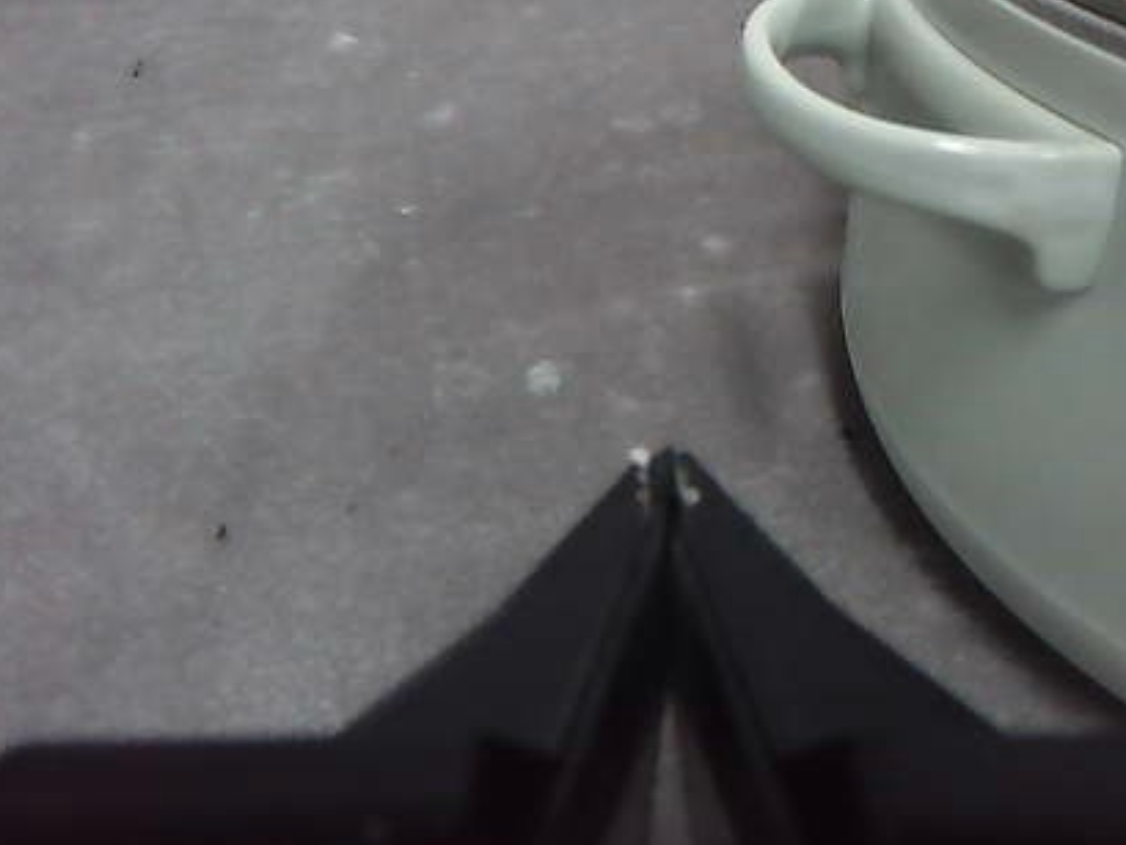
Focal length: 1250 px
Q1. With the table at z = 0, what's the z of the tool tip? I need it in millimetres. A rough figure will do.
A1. The drop is 115 mm.

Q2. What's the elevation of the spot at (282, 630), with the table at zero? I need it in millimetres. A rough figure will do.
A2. Its height is 0 mm.

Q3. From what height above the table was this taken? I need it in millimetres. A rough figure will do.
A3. It's 213 mm up.

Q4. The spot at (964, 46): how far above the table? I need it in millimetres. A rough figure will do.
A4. It's 122 mm up.

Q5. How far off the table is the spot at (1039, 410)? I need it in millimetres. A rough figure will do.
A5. Its height is 68 mm.

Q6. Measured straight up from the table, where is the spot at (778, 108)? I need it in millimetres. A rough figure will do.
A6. Its height is 120 mm.

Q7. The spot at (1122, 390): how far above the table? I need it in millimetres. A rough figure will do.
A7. Its height is 81 mm.

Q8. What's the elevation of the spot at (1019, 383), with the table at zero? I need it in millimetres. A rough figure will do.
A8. Its height is 70 mm.

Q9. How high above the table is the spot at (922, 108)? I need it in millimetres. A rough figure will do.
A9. It's 110 mm up.

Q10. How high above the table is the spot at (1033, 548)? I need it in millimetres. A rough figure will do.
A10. It's 40 mm up.

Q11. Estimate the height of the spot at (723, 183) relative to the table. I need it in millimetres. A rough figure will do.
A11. Its height is 0 mm.

